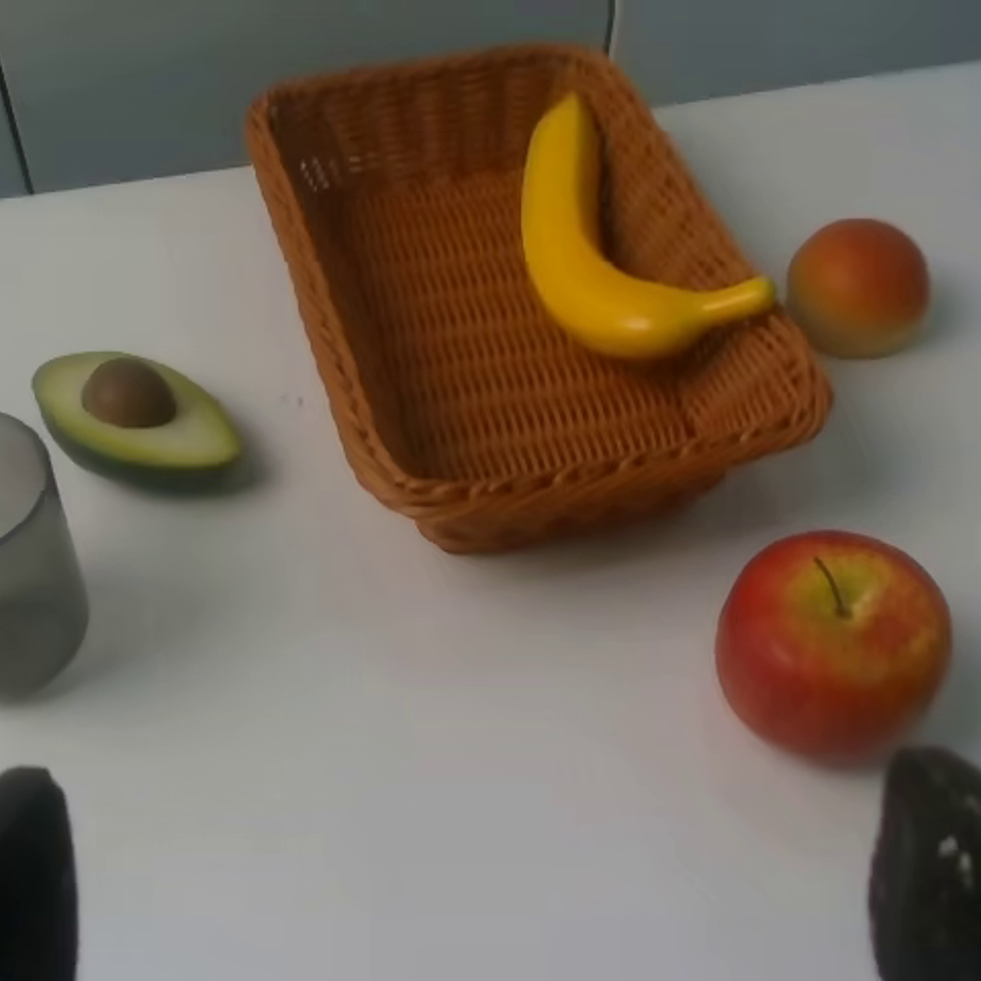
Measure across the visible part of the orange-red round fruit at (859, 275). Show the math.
Actual size ≈ 6.6 cm
Edges: (859, 219), (859, 358)
Size in the image = 358 - 219 = 139 px
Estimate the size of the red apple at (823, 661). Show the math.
Actual size ≈ 8.1 cm
Edges: (781, 746), (882, 543)
Size in the image = √((882 - 781)² + (746 - 543)²) = 227 px
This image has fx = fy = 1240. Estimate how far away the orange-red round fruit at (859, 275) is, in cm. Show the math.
Depth = focal length · actual size / size in the image = 1240 · 6.6 / 139 = 58.9 cm
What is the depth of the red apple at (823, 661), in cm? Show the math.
Depth = focal length · actual size / size in the image = 1240 · 8.1 / 227 = 44.2 cm
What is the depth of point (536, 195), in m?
0.60
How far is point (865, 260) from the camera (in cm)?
58.2
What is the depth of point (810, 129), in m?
0.72
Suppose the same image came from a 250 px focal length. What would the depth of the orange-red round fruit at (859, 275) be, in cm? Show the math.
Depth = focal length · actual size / size in the image = 250 · 6.6 / 139 = 11.9 cm
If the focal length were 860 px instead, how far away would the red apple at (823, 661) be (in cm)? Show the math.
Depth = focal length · actual size / size in the image = 860 · 8.1 / 227 = 30.7 cm
